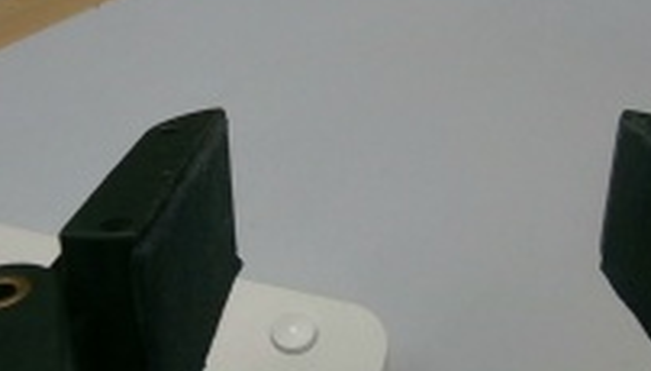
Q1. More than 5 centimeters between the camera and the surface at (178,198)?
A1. Yes.

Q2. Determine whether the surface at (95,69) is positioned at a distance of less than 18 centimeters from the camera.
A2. No.

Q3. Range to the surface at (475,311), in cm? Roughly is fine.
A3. 27 centimeters.

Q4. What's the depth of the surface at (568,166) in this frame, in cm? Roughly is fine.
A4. 32 centimeters.

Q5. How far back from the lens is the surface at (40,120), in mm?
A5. 366 millimeters.

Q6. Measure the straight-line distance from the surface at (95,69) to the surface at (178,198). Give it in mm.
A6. 335 millimeters.

